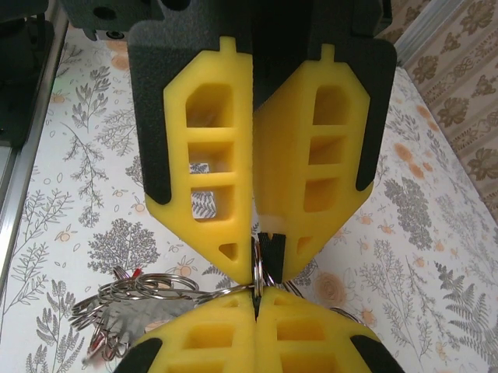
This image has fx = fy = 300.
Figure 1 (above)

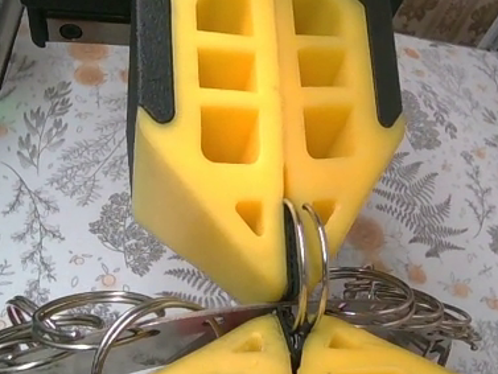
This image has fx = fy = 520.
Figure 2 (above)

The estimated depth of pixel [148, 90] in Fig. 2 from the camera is 8.7 cm.
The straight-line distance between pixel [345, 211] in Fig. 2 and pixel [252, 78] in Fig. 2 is 3.0 cm.
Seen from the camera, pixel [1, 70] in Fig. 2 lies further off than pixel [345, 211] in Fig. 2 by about 38.6 cm.
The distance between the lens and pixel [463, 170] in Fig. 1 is 59.3 cm.
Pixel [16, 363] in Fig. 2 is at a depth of 13.2 cm.
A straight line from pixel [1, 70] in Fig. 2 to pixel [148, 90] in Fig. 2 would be 45.4 cm long.
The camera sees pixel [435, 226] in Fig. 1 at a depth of 47.3 cm.
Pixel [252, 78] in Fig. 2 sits 9.4 cm from the camera.
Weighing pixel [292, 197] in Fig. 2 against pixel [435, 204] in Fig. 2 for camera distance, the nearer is pixel [292, 197] in Fig. 2.
